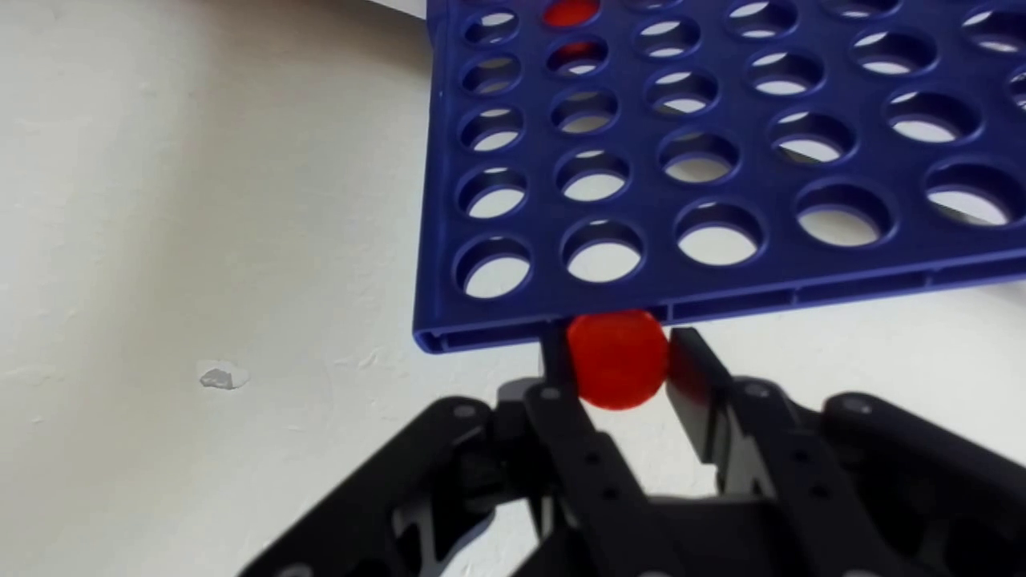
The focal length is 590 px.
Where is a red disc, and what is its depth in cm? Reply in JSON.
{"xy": [617, 364], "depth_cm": 16.2}
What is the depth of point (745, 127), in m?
0.193
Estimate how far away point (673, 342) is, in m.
0.162
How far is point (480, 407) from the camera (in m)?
0.119
